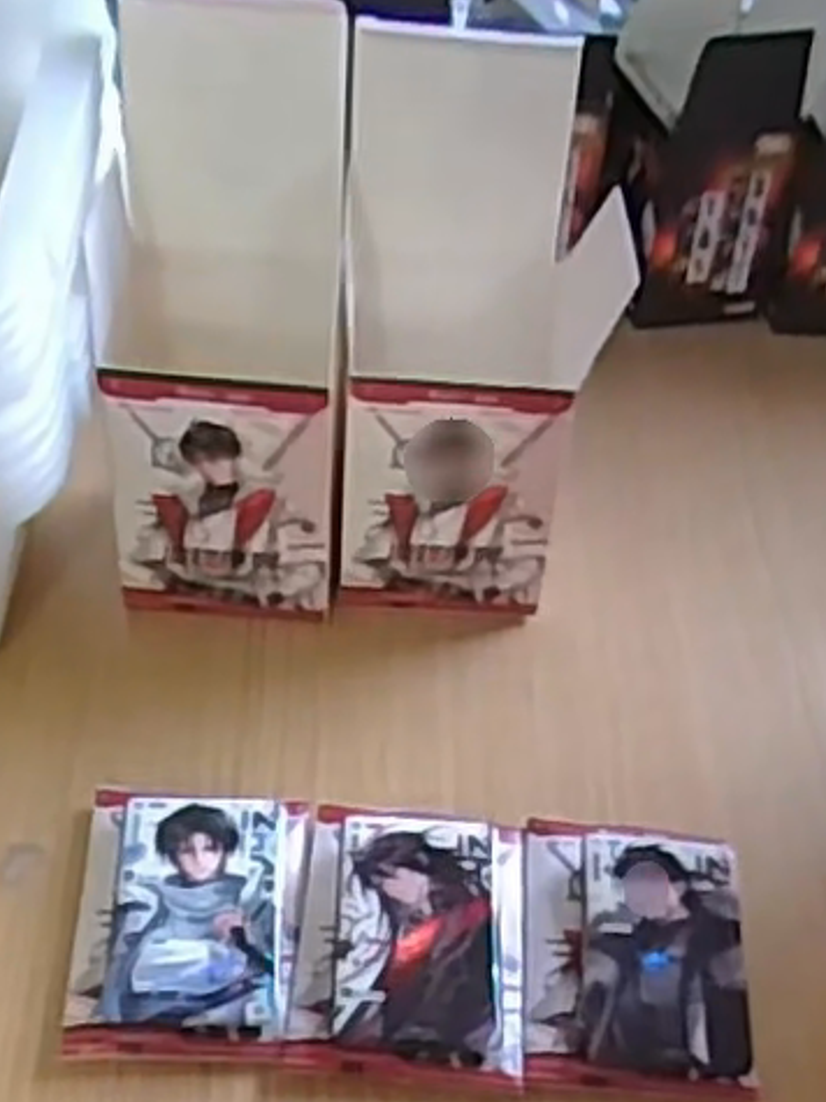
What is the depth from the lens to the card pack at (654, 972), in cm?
47.0
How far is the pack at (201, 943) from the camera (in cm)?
46.1
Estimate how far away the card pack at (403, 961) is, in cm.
46.5
